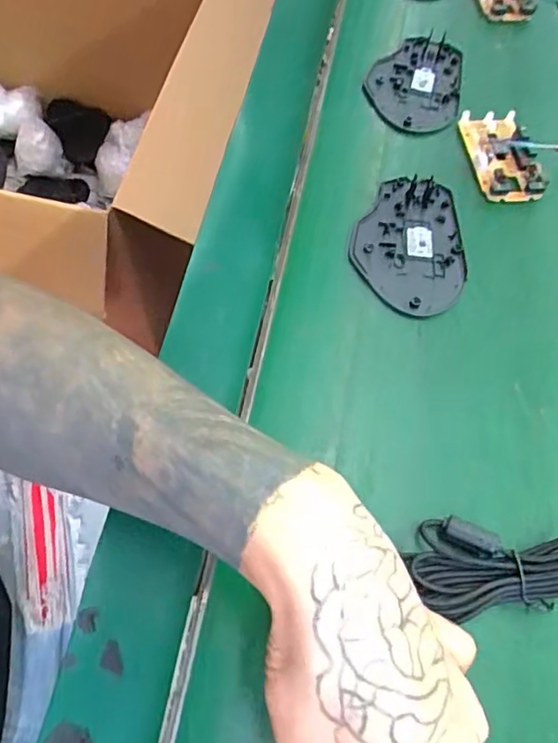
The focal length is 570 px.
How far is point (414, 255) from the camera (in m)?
0.377
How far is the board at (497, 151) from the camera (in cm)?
42.0
